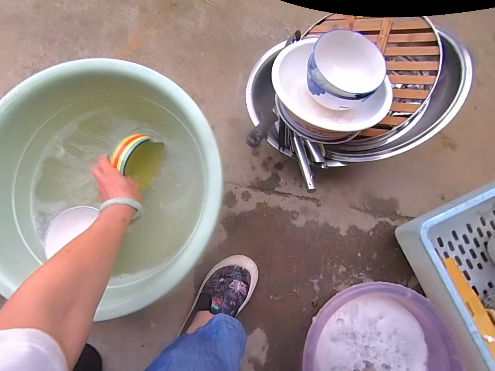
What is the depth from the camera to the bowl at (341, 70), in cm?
46.2
